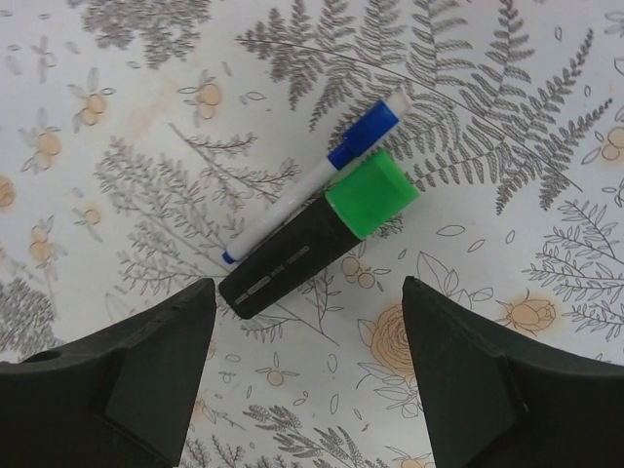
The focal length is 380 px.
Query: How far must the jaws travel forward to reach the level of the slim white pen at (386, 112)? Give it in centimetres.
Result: roughly 5.8 centimeters
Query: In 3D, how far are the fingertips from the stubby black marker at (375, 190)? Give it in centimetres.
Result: roughly 5.0 centimeters
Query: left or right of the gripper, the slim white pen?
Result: right
